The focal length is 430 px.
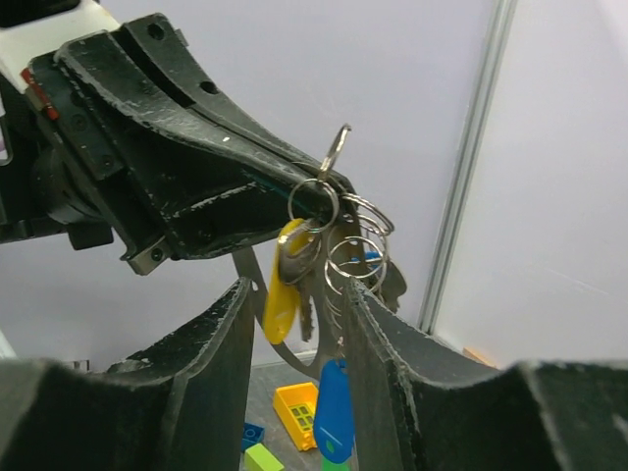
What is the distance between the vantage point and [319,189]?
15.1cm

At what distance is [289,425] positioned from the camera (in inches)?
23.59

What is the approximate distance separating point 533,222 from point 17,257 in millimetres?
848

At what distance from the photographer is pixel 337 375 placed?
6.52 inches

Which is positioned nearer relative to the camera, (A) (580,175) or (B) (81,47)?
(B) (81,47)

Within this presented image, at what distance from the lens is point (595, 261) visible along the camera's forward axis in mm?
688

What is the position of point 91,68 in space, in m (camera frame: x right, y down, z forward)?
(-0.082, -0.062, 0.154)

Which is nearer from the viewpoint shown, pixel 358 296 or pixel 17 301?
pixel 358 296

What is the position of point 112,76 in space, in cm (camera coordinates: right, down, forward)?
(-7.6, -6.0, 15.8)

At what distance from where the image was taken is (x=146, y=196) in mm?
177

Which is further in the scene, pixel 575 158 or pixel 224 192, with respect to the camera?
pixel 575 158

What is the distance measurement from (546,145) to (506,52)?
20.9 centimetres

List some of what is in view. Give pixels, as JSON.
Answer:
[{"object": "keyring", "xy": [315, 201]}]

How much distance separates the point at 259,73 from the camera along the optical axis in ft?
2.174

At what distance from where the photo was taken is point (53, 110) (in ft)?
0.521

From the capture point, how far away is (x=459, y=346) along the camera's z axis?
3.052ft

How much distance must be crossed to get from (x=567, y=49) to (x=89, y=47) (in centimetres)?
80.4
